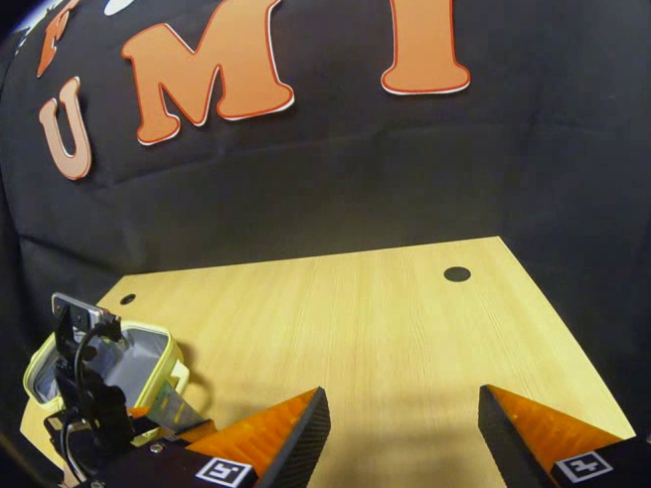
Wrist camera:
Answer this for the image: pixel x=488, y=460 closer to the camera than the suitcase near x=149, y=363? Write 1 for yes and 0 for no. 1
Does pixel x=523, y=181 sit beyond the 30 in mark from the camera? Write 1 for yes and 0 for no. 0
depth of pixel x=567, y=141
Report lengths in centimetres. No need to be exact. 48
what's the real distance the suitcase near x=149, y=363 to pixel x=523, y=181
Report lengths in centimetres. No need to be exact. 83
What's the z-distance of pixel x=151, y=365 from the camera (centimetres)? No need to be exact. 48
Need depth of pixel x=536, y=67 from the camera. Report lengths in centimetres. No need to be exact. 40
